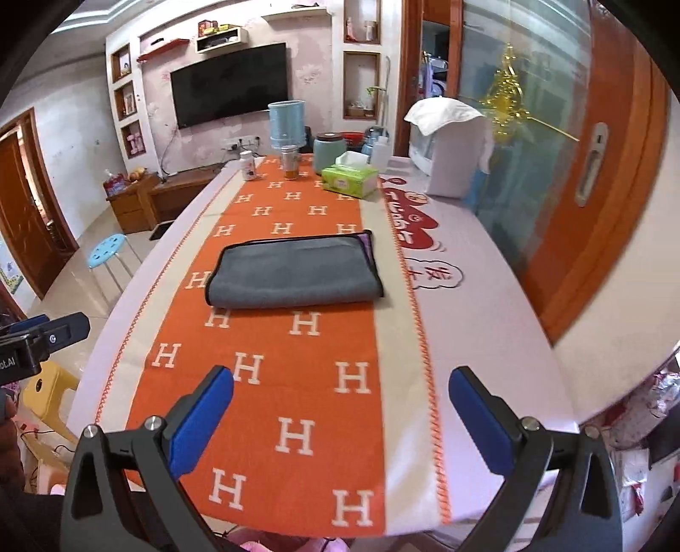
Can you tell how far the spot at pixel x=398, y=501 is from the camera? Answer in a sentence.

The depth is 0.217 m.

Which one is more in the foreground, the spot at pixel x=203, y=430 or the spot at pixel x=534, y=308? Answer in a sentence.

That would be the spot at pixel x=203, y=430.

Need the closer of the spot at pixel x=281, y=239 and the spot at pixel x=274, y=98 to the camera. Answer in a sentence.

The spot at pixel x=281, y=239 is the nearer one.

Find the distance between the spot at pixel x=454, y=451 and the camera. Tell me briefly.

Looks like 0.256 m.

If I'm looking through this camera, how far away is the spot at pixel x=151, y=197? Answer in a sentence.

I'd say 1.910 m.

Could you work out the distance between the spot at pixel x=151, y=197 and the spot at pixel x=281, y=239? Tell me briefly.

About 2.344 m apart.

